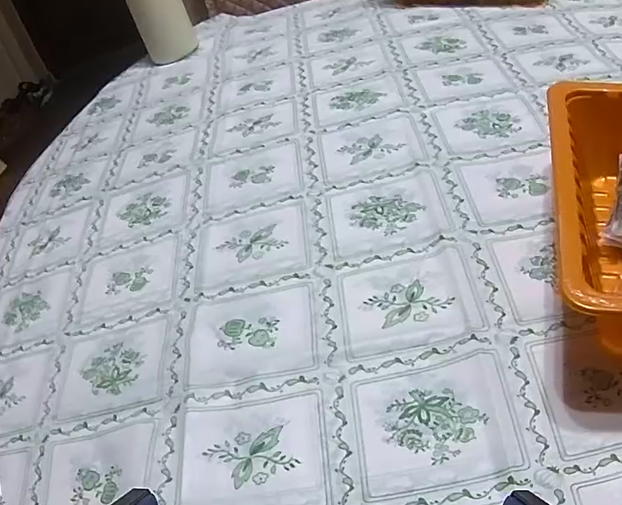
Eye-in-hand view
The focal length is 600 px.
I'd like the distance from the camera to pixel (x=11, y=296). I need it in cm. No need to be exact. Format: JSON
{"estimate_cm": 50}
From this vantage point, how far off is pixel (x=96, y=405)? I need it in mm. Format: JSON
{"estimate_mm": 375}
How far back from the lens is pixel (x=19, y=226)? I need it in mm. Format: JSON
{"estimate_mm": 581}
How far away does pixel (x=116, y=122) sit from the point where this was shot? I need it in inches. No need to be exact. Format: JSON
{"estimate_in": 27}
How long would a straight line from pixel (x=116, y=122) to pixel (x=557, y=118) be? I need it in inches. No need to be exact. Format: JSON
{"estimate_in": 20}
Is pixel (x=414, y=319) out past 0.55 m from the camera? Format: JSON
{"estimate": false}
